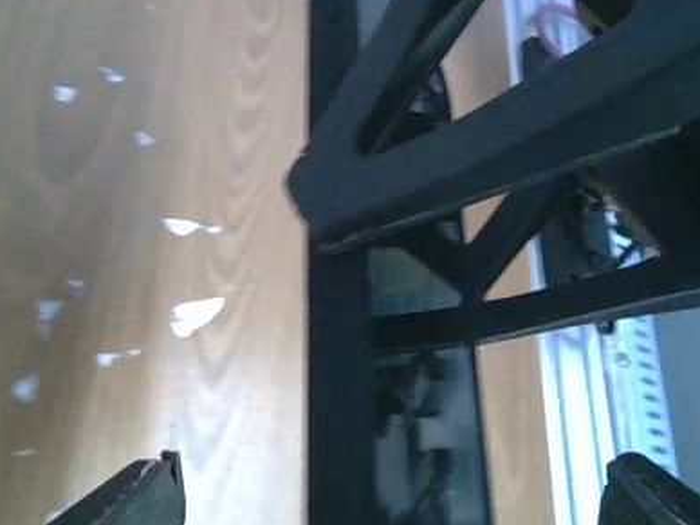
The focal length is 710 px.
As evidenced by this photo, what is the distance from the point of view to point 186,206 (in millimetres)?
271

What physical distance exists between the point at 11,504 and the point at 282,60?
0.218 m

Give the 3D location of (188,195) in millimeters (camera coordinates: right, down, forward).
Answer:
(-61, -26, 273)

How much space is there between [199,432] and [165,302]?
4.7cm

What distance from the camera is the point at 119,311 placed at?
9.47 inches

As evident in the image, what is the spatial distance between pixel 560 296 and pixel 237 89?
0.604 feet

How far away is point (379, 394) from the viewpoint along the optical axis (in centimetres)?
11.7

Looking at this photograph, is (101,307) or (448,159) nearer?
(448,159)

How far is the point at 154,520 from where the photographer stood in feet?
0.311

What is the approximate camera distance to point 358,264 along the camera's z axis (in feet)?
0.394

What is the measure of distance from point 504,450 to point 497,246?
182 millimetres

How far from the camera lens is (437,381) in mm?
157

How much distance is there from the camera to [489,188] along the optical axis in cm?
10.7

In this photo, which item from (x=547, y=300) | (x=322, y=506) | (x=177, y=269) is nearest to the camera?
(x=322, y=506)

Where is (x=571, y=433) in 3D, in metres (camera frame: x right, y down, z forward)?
(0.121, 0.094, 0.384)

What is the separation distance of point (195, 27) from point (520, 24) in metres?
0.293

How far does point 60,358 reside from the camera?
0.223m

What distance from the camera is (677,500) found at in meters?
0.077

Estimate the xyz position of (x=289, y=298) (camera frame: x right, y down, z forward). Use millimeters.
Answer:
(-24, 15, 289)

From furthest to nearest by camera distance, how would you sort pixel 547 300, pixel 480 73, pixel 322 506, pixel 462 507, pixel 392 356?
pixel 480 73
pixel 547 300
pixel 462 507
pixel 392 356
pixel 322 506

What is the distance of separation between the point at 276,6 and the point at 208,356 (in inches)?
7.11

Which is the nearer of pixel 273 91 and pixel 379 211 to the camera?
pixel 379 211
